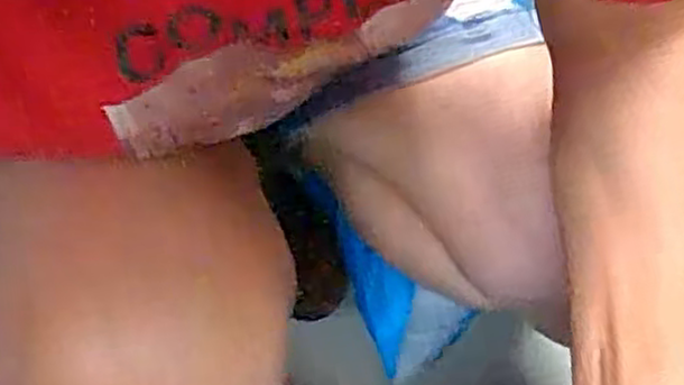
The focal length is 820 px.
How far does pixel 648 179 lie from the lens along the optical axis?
33.4cm

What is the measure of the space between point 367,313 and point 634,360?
1.176 feet

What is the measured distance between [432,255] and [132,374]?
0.26 meters

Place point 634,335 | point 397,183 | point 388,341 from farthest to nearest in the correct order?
point 388,341, point 397,183, point 634,335

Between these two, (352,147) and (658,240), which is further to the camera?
(352,147)

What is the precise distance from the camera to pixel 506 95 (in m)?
0.47

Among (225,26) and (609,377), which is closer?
(225,26)

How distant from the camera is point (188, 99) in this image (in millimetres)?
314

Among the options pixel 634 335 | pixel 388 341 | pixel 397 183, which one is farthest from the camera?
pixel 388 341

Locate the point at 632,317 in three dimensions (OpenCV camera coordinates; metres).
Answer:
(0.114, 0.049, 0.317)

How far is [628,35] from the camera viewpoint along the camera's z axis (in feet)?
1.14

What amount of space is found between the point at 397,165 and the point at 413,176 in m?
0.01

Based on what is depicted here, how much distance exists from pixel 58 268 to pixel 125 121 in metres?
0.07

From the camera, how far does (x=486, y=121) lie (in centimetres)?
46.9

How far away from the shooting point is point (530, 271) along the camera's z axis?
0.45 meters

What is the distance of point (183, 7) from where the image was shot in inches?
10.96

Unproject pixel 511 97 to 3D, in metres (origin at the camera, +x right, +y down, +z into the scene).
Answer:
(0.097, -0.054, 0.466)

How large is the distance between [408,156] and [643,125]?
17.6cm

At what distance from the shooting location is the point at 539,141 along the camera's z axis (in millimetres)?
453

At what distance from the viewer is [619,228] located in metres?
0.33

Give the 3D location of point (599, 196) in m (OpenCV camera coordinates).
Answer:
(0.110, 0.002, 0.344)

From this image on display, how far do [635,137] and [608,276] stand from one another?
6.0 centimetres

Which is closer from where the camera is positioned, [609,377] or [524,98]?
[609,377]
